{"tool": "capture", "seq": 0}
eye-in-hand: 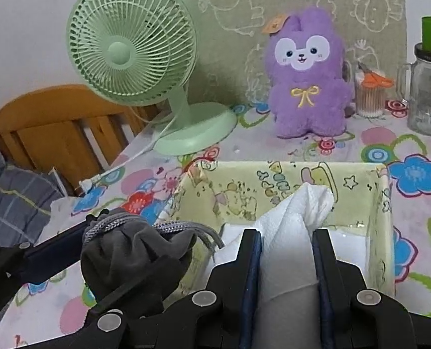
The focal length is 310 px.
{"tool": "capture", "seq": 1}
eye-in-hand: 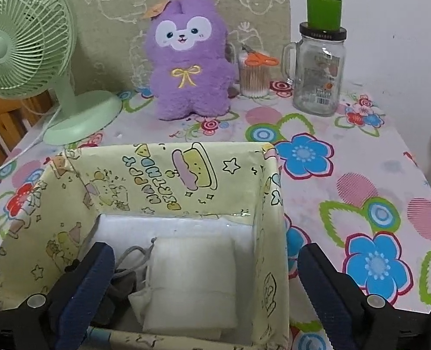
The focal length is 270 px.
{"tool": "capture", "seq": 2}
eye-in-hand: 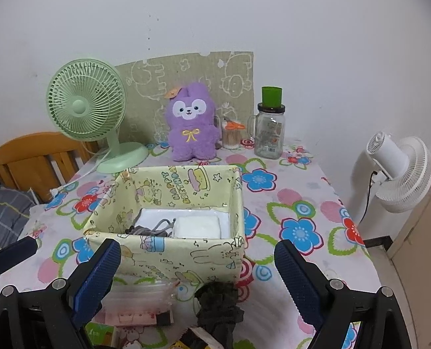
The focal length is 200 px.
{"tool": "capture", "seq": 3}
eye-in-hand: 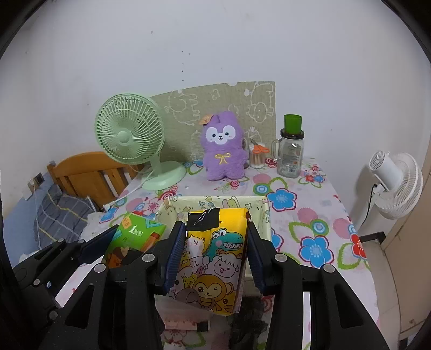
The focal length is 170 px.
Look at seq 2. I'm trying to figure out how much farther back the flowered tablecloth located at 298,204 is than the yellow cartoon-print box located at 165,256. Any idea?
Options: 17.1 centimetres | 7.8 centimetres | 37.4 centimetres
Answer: 17.1 centimetres
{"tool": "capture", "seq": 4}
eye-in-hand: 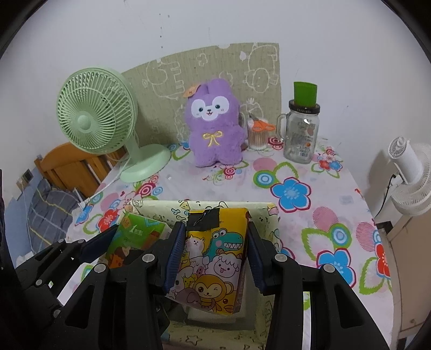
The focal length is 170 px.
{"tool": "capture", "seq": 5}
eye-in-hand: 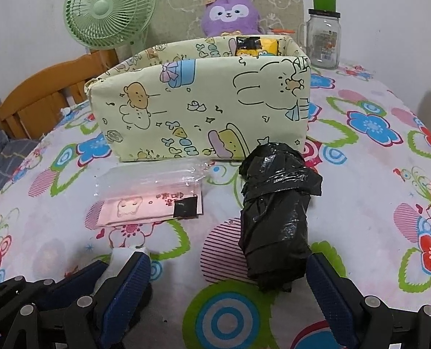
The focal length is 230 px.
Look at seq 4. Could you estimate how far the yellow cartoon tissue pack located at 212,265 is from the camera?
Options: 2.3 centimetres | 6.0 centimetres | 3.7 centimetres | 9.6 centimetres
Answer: 9.6 centimetres
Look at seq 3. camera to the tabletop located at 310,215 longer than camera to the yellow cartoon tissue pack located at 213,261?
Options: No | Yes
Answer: Yes
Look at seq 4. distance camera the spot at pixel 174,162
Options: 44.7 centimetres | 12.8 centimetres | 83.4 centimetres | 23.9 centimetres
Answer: 44.7 centimetres
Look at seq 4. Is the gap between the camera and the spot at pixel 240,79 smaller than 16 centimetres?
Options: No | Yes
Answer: No
